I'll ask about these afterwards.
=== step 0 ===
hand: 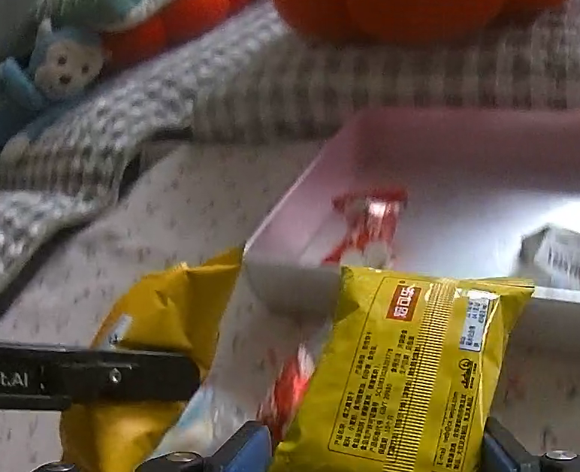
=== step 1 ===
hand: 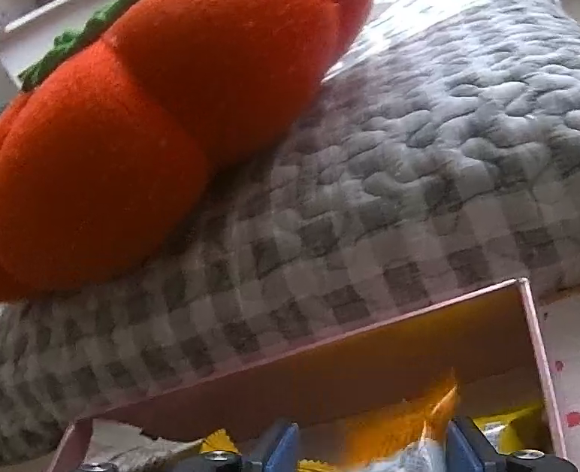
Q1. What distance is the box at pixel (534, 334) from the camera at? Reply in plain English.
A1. From where the picture was taken, the box at pixel (534, 334) is about 16.4 centimetres away.

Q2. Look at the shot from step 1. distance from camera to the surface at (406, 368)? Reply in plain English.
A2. The range from the camera to the surface at (406, 368) is 21.3 centimetres.

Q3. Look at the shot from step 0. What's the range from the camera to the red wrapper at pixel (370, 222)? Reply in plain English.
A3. Judging by eye, the red wrapper at pixel (370, 222) is 36.6 centimetres from the camera.

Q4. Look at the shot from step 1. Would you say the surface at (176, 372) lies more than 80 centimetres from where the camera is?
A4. no

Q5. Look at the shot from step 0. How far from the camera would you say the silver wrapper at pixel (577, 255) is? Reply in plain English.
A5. The estimated depth of the silver wrapper at pixel (577, 255) from the camera is 27.7 centimetres.

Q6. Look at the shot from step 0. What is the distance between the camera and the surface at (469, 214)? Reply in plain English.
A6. Judging by eye, the surface at (469, 214) is 39.0 centimetres from the camera.

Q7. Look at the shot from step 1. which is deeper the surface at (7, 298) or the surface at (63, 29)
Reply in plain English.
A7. Comparing how far the surface at (7, 298) and the surface at (63, 29) are from the camera, the farther is the surface at (63, 29).

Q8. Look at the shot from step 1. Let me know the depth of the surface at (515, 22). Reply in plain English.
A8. From the lens, the surface at (515, 22) is about 33.8 centimetres away.

